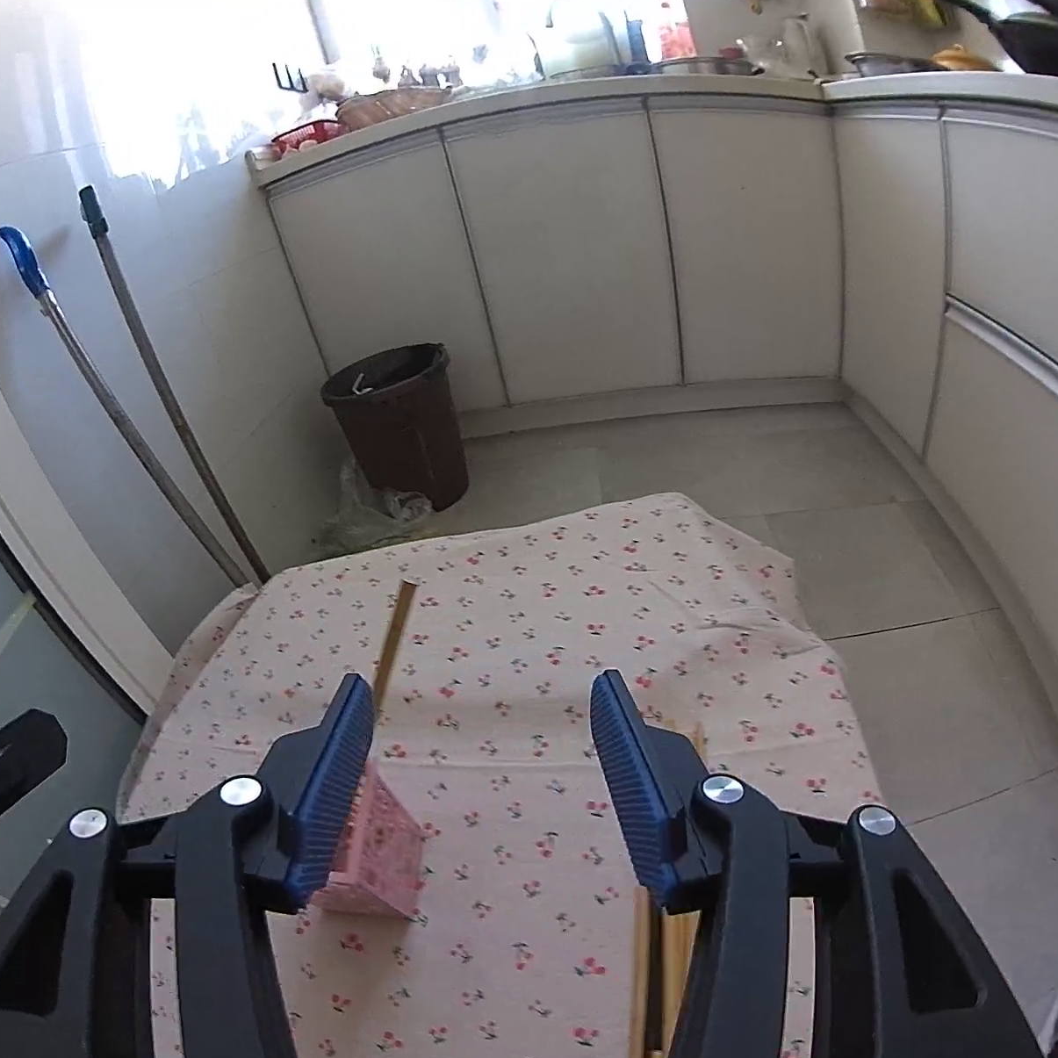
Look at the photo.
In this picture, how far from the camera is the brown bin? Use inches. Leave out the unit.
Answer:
36.0
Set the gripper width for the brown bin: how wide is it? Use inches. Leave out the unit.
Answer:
8.4
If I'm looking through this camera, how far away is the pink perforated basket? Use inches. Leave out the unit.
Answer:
9.6
